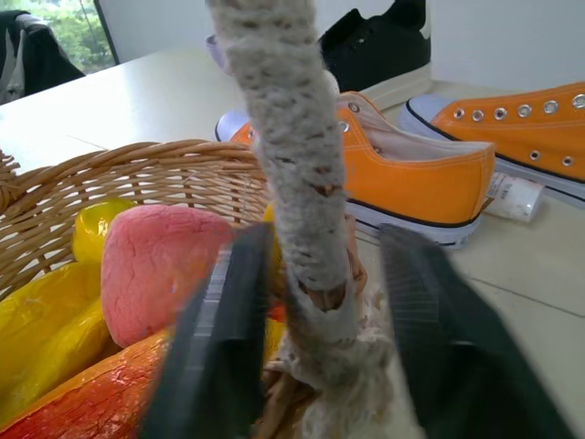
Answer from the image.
What's the depth to point 567,90, in metres? -> Roughly 0.251 m.
Point 130,380 is how far from the camera, in metres? -> Approximately 0.122 m.
Depth estimate for point 254,197, please. Give it in metres. -> About 0.215 m from the camera.
Now determine: point 325,292 or point 124,380, which is farther from the camera? -> My answer is point 124,380.
Work out how far point 181,240 is from the camera's viewpoint. Give it in metres. -> About 0.161 m from the camera.
What distance separates point 325,292 from point 130,380, in metres? -> I'd say 0.086 m.
Estimate, in the real 3D scene, the distance from point 124,380 to point 254,197. Give it in metres. -> Approximately 0.121 m.
